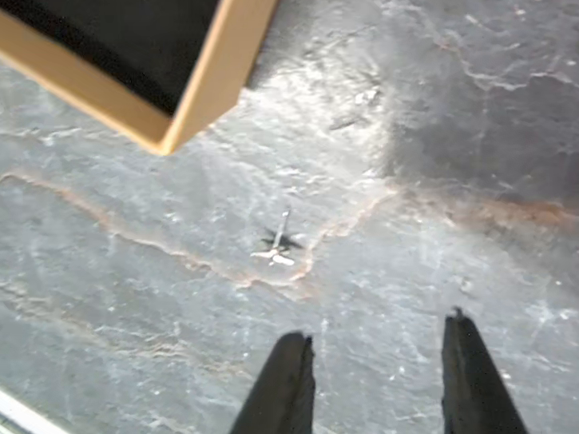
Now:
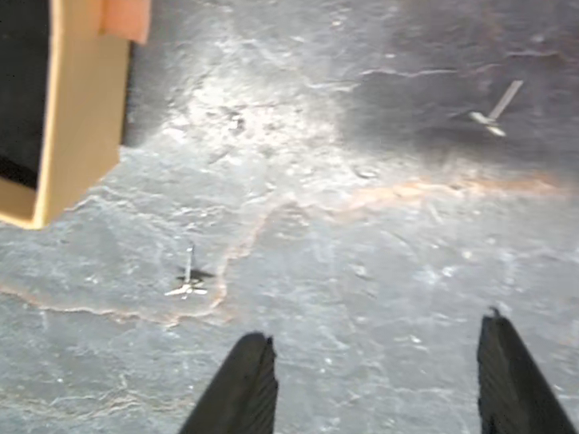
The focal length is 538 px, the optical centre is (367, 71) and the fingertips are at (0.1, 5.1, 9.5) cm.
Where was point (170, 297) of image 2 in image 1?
[251, 257]
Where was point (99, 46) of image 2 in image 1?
out of view
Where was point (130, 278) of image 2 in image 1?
[212, 226]
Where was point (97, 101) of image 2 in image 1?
[246, 34]
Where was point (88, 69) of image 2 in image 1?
out of view
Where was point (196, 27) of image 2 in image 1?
out of view
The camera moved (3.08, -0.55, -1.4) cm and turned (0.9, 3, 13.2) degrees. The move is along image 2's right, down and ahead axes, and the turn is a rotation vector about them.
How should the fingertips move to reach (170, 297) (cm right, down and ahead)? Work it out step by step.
Match in image 1: (251, 257)
Lens distortion: small
Without the rotation = (251, 257) rotated by (-0.9, -3, -13.2) degrees = (268, 294)
Disparity in x = 268 - 170 = 98 px
Pixels from centre = 268 - 367 = -99 px
Depth = (focal length * move right - pixels from centre * move ahead) / disparity = (538 * 3.08 - (-99) * (-1.4)) / 98 = (1657.04 - 138.6) / 98 = 1518.44 / 98 = 15.5 cm
Right of the camera: about -5.7 cm
Down from the camera: about 6.1 cm
From the fingertips = (right, down, depth) - fingertips = (-5.7, 6.1, 15.5) - (0.1, 5.1, 9.5) = (-5.8, 1.0, 6.0) cm
Between the fingers? no
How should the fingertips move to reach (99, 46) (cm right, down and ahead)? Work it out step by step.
Match in image 1: out of view, so can't triangulate
Depth by eye: about 12.0 cm
Right of the camera = (x - centre x) * depth / focal length = (99 - 367) * 12.0 / 538 = -6.0 cm
Down from the camera = (y - centre y) * depth / focal length = (46 - 71) * 12.0 / 538 = -0.6 cm
From the fingertips = (right, down, depth) - fingertips = (-6.0, -0.6, 12.0) - (0.1, 5.1, 9.5) = (-6.1, -5.7, 2.5) cm
Between the fingers? no
